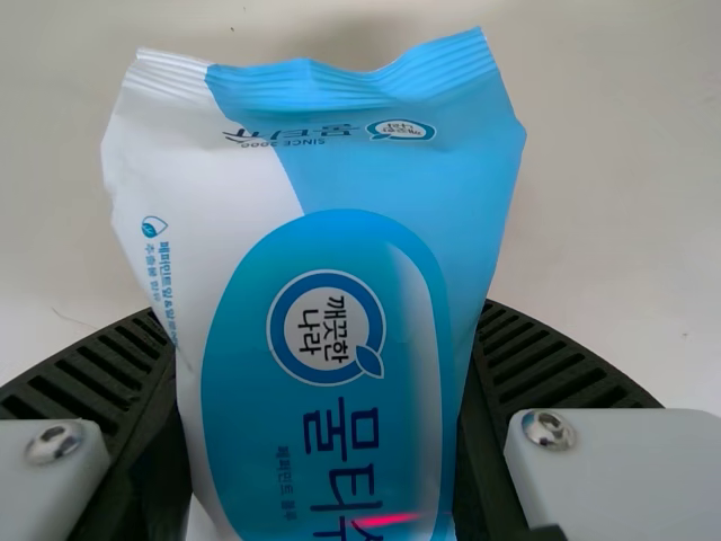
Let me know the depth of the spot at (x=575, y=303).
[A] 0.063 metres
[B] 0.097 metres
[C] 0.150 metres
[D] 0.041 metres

[C] 0.150 metres

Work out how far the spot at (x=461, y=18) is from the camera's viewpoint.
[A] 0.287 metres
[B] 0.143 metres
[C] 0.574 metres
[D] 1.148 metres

[B] 0.143 metres

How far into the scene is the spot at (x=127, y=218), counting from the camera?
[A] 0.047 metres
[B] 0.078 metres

[B] 0.078 metres

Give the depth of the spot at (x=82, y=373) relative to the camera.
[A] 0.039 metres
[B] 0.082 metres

[B] 0.082 metres

